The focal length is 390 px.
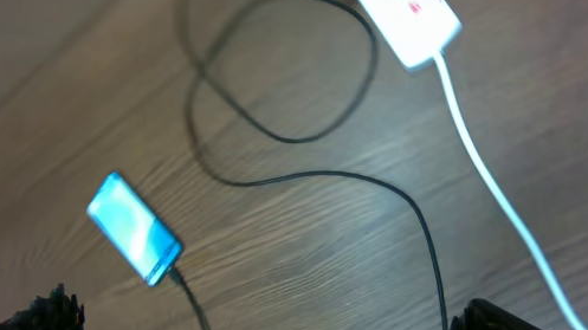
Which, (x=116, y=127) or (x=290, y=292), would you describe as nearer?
(x=290, y=292)

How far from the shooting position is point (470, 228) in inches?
15.01

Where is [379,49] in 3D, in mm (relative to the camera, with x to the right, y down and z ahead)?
(92, -125, 423)

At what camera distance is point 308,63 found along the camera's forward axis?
1.475ft

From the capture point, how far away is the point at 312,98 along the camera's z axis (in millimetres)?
444

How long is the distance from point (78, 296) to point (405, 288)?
1.506 feet

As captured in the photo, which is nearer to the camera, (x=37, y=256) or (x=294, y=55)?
(x=294, y=55)

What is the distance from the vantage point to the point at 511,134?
37.6 cm

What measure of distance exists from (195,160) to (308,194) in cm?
15.7

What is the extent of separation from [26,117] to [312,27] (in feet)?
1.602

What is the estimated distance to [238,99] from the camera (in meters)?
0.477

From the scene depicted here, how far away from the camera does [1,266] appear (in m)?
0.601

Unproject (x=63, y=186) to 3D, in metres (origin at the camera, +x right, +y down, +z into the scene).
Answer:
(-0.351, 0.032, 0.566)

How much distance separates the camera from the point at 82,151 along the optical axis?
55.8 centimetres

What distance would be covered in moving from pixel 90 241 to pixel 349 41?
44.8cm

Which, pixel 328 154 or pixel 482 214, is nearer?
pixel 482 214

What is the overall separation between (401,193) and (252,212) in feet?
0.567

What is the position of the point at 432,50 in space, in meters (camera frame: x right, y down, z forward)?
(0.134, -0.111, 0.382)

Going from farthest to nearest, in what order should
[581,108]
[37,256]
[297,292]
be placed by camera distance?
[37,256] → [297,292] → [581,108]

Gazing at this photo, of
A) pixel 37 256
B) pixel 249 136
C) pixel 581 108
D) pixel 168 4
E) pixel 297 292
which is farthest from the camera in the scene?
pixel 37 256

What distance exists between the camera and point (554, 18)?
0.372 metres

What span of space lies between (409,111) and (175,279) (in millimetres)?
350

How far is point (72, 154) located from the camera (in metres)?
0.564
